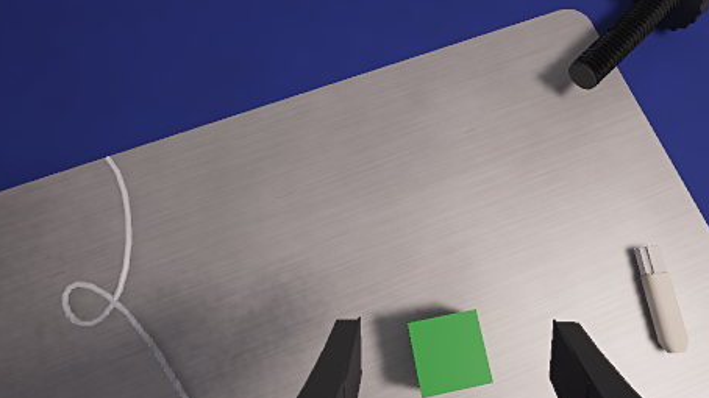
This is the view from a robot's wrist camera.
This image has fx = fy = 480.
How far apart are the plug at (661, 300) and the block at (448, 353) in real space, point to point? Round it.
12 centimeters
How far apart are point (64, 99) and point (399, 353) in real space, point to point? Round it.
26 centimeters
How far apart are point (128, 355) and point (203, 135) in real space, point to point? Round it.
13 centimeters
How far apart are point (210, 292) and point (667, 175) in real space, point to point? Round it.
27 centimeters
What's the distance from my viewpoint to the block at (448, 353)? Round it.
23 centimeters
